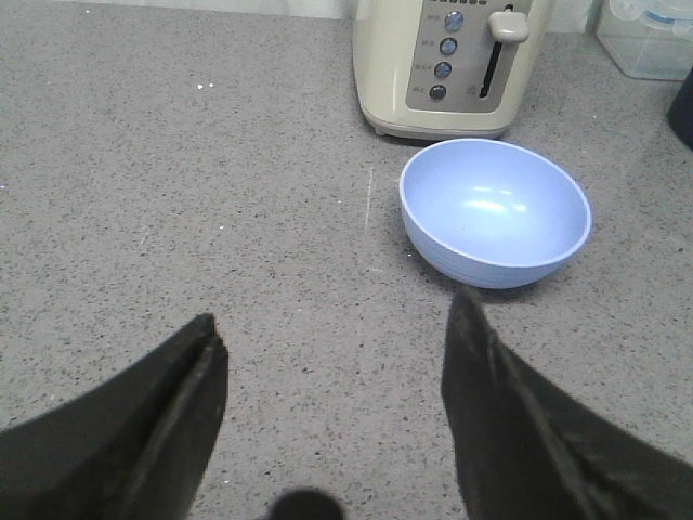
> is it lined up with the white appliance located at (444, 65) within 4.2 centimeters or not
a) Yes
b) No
b) No
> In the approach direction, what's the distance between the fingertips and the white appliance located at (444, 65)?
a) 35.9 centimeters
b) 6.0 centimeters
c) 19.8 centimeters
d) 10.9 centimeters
a) 35.9 centimeters
